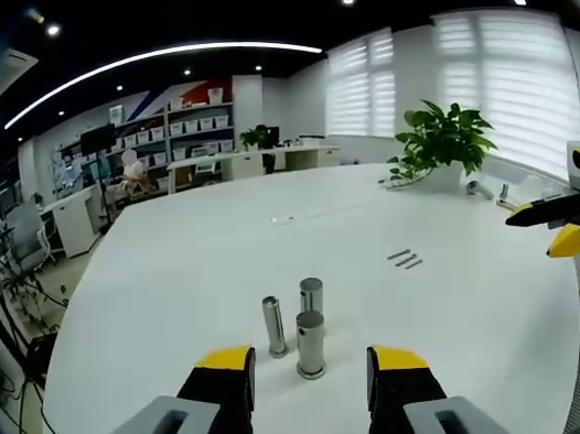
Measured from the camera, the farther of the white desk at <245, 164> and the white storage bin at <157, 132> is the white storage bin.
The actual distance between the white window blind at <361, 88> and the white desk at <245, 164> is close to 226.3 cm.
